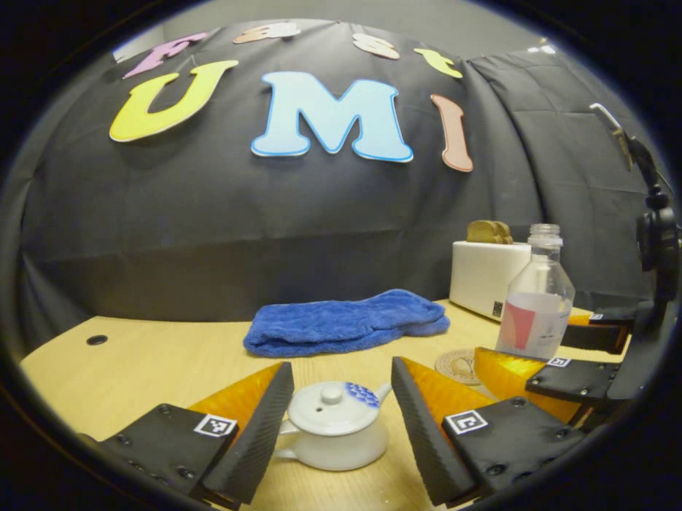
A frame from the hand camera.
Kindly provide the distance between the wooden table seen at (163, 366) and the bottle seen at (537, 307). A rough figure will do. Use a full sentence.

The Euclidean distance from the wooden table seen at (163, 366) to the bottle seen at (537, 307) measures 44 centimetres.

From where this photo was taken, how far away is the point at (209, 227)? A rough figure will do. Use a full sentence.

The z-distance from the camera to the point at (209, 227) is 42 centimetres.

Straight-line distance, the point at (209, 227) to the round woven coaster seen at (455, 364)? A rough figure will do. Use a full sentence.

distance from the point at (209, 227) to the round woven coaster seen at (455, 364) is roughly 51 centimetres

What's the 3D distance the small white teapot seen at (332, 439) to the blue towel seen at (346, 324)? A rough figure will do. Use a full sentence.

The distance of the small white teapot seen at (332, 439) from the blue towel seen at (346, 324) is about 28 centimetres.

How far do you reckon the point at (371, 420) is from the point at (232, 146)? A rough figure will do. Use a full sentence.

The direct distance between the point at (371, 420) and the point at (232, 146) works out to 55 centimetres.

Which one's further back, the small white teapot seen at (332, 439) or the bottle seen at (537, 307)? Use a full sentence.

Of the small white teapot seen at (332, 439) and the bottle seen at (537, 307), the one farther from the camera is the bottle.

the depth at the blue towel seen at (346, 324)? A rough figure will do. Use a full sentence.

The distance between the camera and the blue towel seen at (346, 324) comes out to 37 centimetres.

